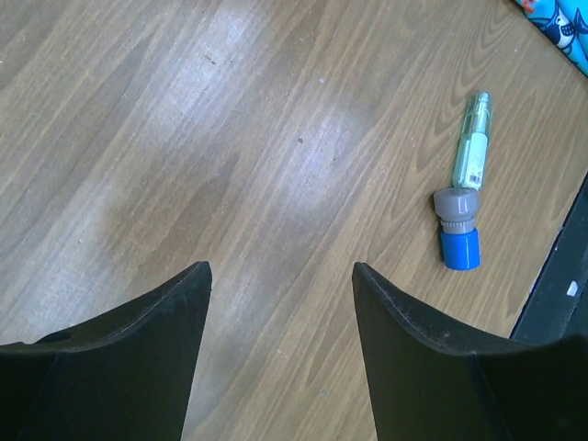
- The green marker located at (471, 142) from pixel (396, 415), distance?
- about 26.9 cm
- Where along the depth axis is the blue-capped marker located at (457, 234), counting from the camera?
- about 28.5 cm
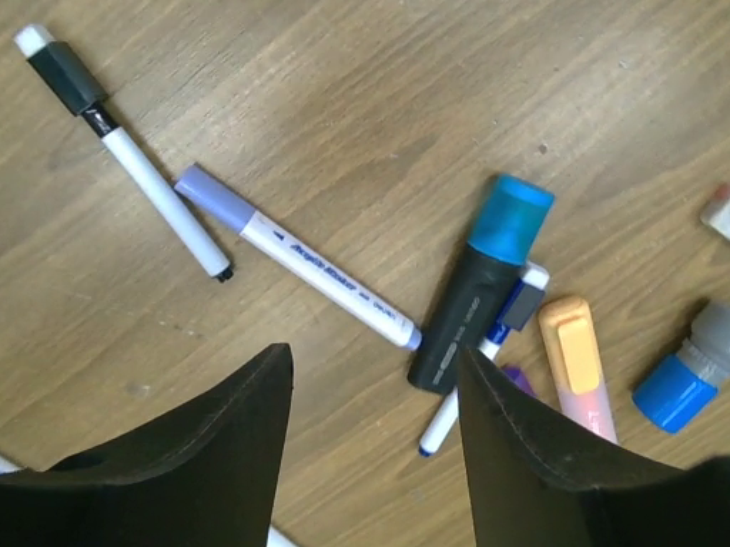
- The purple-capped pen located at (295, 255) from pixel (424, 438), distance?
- about 11.5 cm
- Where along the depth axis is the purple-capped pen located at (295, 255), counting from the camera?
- about 23.4 cm
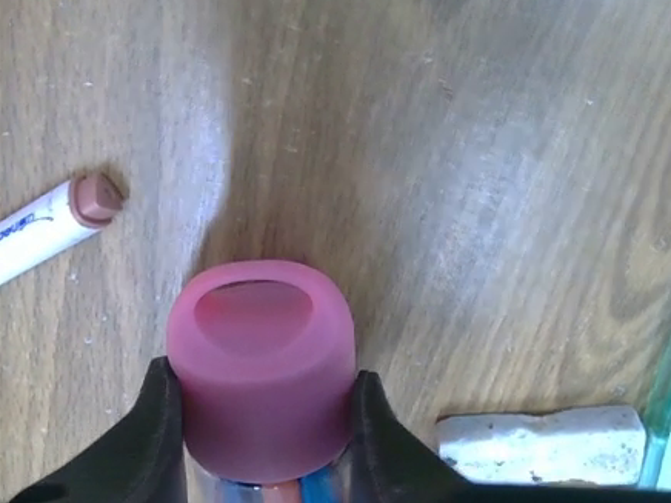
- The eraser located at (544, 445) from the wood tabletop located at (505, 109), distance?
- about 8.9 cm
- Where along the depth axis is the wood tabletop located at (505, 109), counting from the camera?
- about 13.3 cm
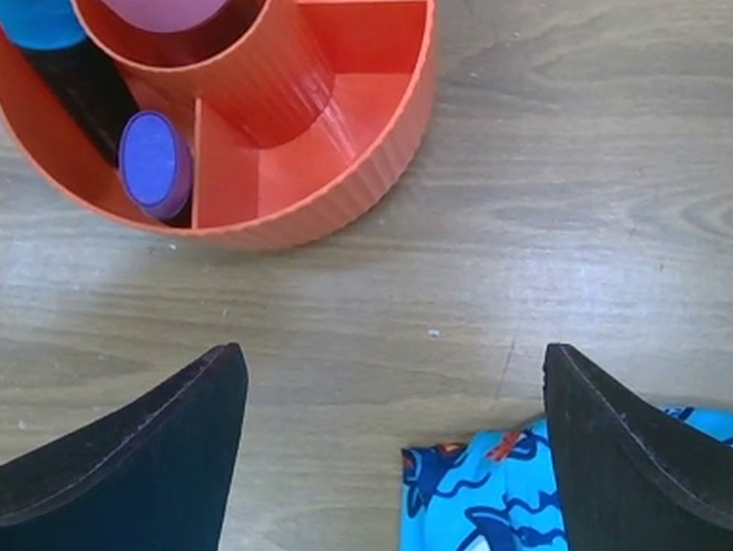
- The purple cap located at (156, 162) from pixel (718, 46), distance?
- about 24.5 cm
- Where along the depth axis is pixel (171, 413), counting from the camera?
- about 11.1 cm
